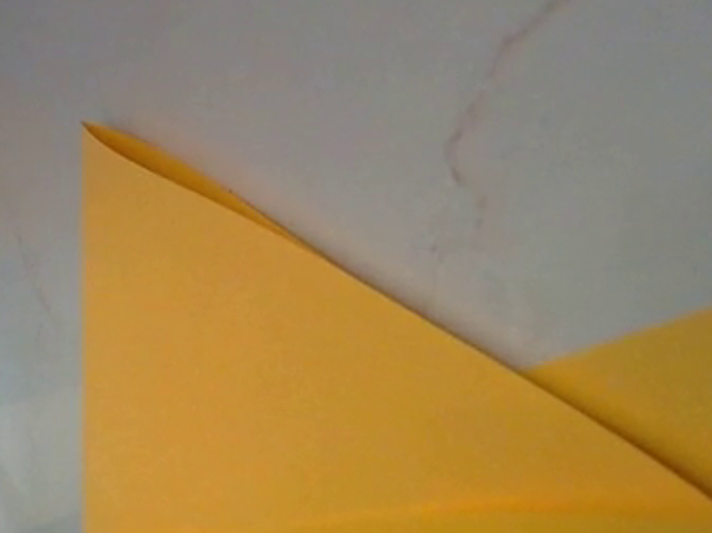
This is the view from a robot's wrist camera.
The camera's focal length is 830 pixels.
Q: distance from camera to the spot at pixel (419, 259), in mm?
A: 65
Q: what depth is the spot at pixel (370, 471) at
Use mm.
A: 73
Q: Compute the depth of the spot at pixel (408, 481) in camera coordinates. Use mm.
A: 70
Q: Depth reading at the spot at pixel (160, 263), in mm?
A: 89
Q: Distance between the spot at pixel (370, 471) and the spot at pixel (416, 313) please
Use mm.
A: 16
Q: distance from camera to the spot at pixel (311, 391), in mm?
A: 76
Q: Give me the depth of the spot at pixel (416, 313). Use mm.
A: 66
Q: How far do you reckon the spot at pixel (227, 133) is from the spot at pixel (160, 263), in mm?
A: 18
